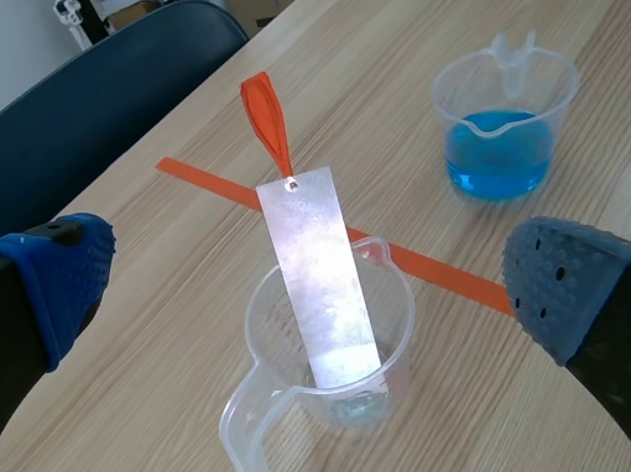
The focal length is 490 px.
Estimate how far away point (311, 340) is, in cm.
23.6
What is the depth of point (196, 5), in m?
0.69
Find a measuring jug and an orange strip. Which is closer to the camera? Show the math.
Measuring jug: pixel (501, 98), depth: about 39.4 cm
Orange strip: pixel (447, 277), depth: about 35.5 cm
Comparison: 35.5 < 39.4
Closer to the camera: orange strip
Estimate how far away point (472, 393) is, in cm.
29.9
